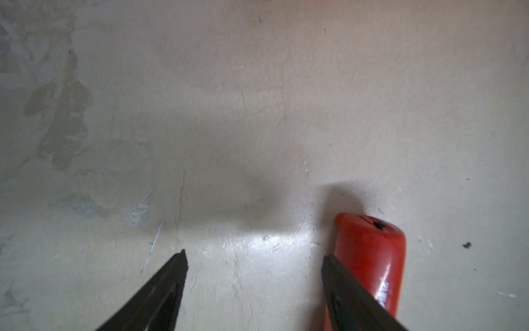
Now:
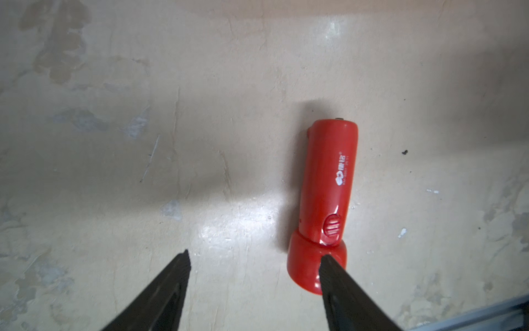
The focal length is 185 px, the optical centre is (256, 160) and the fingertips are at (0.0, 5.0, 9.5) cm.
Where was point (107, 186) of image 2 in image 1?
[107, 275]
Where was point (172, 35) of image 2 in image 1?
[177, 114]
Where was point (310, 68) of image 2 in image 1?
[339, 145]
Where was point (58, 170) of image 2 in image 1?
[58, 257]
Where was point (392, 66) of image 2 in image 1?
[451, 138]
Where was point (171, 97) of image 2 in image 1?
[175, 182]
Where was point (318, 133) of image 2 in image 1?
[350, 234]
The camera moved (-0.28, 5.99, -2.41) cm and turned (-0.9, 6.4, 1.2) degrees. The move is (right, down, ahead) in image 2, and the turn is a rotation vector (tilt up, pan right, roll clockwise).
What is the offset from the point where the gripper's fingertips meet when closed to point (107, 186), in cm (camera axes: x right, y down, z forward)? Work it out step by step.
Match in image 1: (107, 275)
Lens distortion: small
With the camera's turn undone = (107, 275) rotated by (0.9, -6.4, -1.2) degrees = (74, 286)
Parallax in y = 286 - 186 = 100 px
Pixels from centre = 286 - 160 = 126 px
Depth = (focal length * move down - pixels from centre * move ahead) / parallax = (185 * 5.99 - 126 * (-2.41)) / 100 = (1108.15 - (-303.66)) / 100 = 1411.81 / 100 = 14.1 cm
Right of the camera: about -11.4 cm
Down from the camera: about 1.8 cm
Offset = (right, down, depth) - fingertips = (-11.4, 1.8, 14.1) - (0.0, 5.0, 9.5) = (-11.4, -3.2, 4.6) cm
If I closed now, would that point be between the fingertips? no
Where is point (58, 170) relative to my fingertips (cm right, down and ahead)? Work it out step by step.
Match in image 1: (58, 257)
Lens distortion: small
With the camera's turn undone = (58, 257) rotated by (0.9, -6.4, -1.2) degrees = (12, 272)
Parallax in y = 272 - 170 = 102 px
Pixels from centre = 272 - 160 = 112 px
Depth = (focal length * move down - pixels from centre * move ahead) / parallax = (185 * 5.99 - 112 * (-2.41)) / 102 = (1108.15 - (-269.92)) / 102 = 1378.07 / 102 = 13.5 cm
Right of the camera = (x - centre x) * depth / focal length = (58 - 256) * 13.5 / 185 = -14.4 cm
Down from the camera = (y - centre y) * depth / focal length = (170 - 160) * 13.5 / 185 = 0.7 cm
Offset = (right, down, depth) - fingertips = (-14.4, 0.7, 13.5) - (0.0, 5.0, 9.5) = (-14.4, -4.3, 4.0) cm
If I closed now, would that point be between the fingertips? no
